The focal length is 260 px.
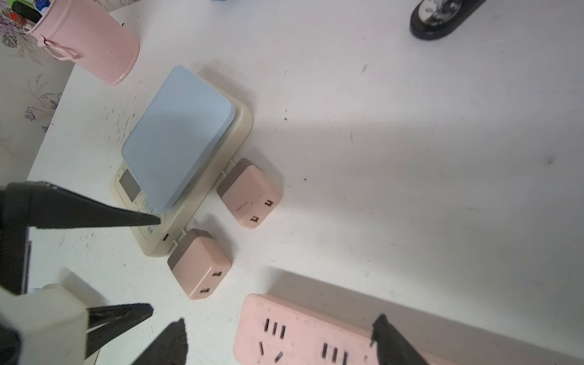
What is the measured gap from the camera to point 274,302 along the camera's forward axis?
18.0cm

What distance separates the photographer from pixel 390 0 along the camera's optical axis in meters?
0.25

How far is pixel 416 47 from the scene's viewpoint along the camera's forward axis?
224 millimetres

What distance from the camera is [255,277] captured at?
22.1cm

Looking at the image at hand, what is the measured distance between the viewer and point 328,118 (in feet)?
0.78

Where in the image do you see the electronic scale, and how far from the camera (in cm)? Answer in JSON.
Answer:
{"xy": [180, 140], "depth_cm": 26.3}

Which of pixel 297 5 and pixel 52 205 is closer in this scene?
pixel 52 205

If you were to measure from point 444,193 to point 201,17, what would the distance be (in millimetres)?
379

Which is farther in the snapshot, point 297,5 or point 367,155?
point 297,5

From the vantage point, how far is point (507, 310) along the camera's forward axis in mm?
153

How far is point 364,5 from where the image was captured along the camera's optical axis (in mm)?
259

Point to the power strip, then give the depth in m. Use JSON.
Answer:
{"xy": [303, 357], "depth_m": 0.162}

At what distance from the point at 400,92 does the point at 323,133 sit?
6.7 cm

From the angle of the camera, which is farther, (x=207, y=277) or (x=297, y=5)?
(x=297, y=5)

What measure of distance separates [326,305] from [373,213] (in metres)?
0.07

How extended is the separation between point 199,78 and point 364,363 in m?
0.28

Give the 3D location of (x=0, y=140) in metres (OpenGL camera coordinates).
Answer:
(-0.586, 0.078, -0.487)

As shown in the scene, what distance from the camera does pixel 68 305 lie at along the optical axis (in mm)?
90

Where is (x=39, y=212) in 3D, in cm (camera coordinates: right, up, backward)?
(-13.4, -1.5, -12.9)
